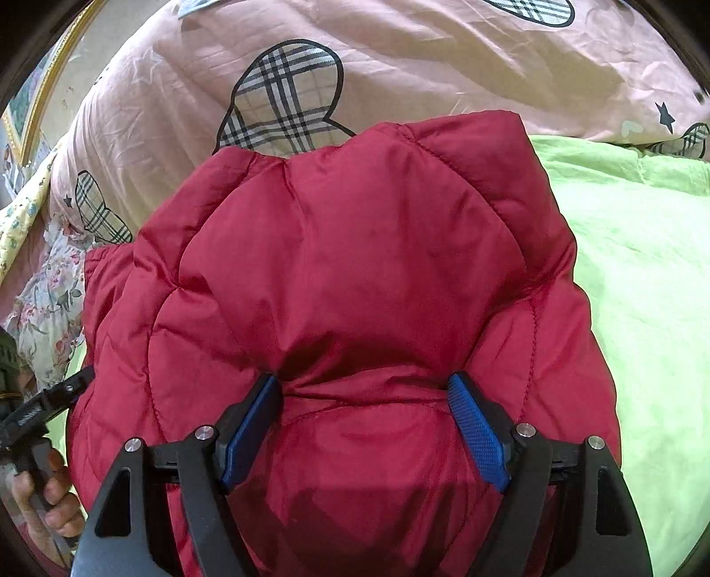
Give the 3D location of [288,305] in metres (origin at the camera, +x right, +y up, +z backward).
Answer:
(-0.026, -0.001, -0.100)

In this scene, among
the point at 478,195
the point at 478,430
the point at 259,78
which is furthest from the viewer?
the point at 259,78

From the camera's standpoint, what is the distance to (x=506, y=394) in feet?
0.309

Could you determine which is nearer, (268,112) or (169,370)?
(169,370)

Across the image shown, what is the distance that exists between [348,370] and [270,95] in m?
0.297

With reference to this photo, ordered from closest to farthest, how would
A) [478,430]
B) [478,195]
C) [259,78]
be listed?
[478,430] < [478,195] < [259,78]

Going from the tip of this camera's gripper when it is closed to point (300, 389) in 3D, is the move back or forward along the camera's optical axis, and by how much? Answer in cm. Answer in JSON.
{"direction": "back", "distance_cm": 2.3}

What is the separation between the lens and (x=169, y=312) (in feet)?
0.353

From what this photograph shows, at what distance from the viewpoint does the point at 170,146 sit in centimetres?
25.6

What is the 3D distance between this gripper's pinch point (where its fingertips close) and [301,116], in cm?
27.8

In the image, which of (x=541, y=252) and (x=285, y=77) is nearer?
(x=541, y=252)

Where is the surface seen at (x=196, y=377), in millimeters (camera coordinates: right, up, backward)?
(-72, -33, -104)

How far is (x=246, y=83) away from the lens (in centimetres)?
20.9

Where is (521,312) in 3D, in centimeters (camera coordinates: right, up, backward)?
(7.2, -0.4, -10.5)

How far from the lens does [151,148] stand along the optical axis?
9.84 inches

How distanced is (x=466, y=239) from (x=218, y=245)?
102mm

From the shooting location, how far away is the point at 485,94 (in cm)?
19.3

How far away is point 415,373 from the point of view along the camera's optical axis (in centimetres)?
10.3

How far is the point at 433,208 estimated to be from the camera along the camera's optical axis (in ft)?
0.319

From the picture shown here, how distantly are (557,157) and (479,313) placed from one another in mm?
231

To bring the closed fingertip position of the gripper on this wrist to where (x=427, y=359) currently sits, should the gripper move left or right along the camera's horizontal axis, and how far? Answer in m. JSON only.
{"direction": "right", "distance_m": 0.026}

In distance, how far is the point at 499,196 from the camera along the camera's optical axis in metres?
0.098

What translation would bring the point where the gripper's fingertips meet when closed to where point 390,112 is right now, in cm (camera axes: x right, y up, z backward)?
(3.2, 23.7, -10.4)

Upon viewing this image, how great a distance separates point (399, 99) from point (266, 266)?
24.1cm

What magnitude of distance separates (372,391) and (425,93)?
27.6 cm

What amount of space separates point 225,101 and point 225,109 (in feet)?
0.036

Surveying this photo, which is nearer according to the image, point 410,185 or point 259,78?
point 410,185
